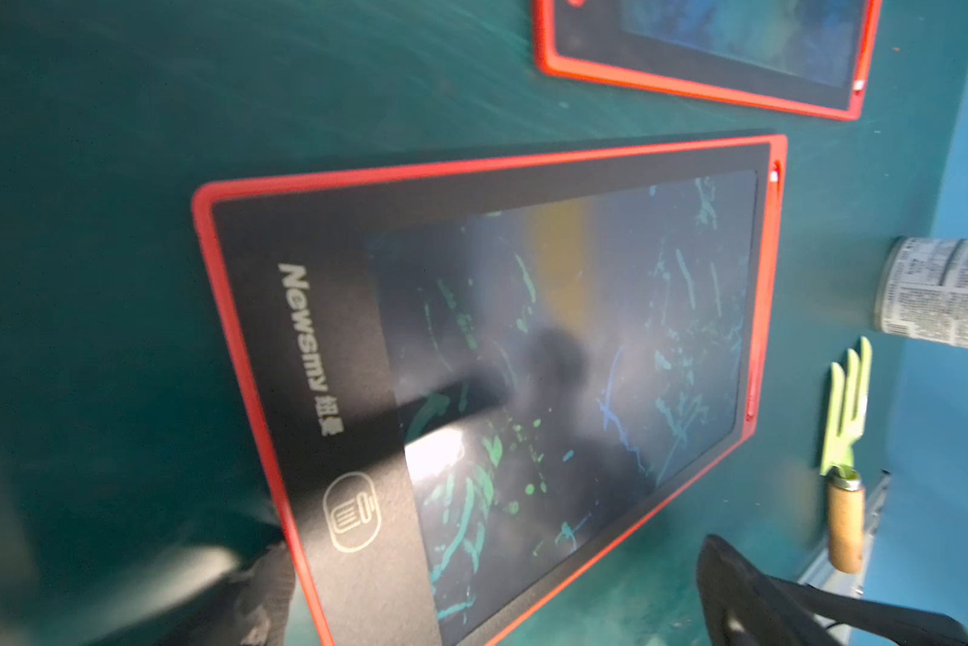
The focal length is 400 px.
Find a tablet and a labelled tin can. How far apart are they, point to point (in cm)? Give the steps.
Tablet: at (496, 327), depth ≈ 11.4 cm
Labelled tin can: at (950, 290), depth ≈ 26.9 cm
Offset in the image plane ≈ 30.3 cm
Depth offset = 26.9 − 11.4 = 15.5 cm
Straight-line distance = √(offset in the image plane² + depth offset²) = √(30.3² + 15.5²) = 34.0 cm
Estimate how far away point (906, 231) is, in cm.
31.6
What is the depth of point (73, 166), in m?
0.063
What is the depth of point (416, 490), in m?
0.110
